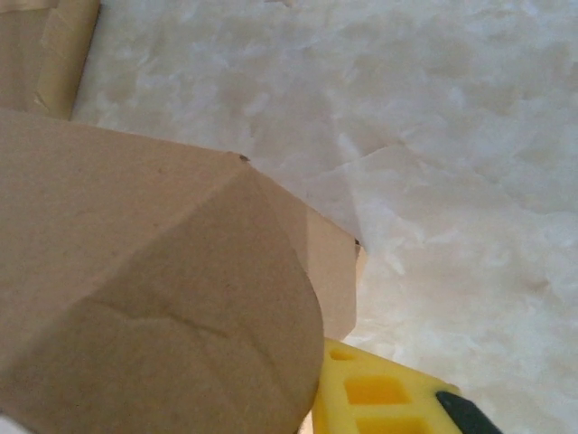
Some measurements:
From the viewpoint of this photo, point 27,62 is 41 centimetres away.
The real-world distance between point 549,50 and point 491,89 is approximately 5 centimetres.
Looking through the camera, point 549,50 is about 25 centimetres away.
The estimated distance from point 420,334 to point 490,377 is 5 centimetres.
